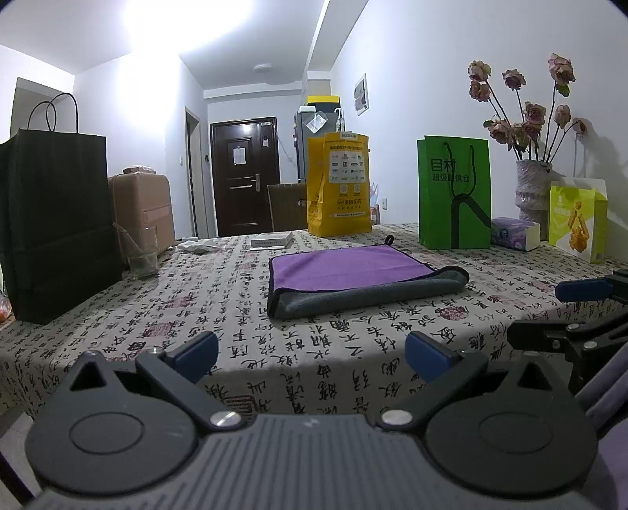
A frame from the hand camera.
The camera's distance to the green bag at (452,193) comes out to 62.5 centimetres.
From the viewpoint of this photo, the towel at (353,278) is 48.8 centimetres away.
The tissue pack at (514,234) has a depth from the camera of 60.5 centimetres.
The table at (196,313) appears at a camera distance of 38.8 centimetres.
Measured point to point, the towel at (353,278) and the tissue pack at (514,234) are 46.2 centimetres apart.
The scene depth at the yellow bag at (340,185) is 83.4 centimetres.
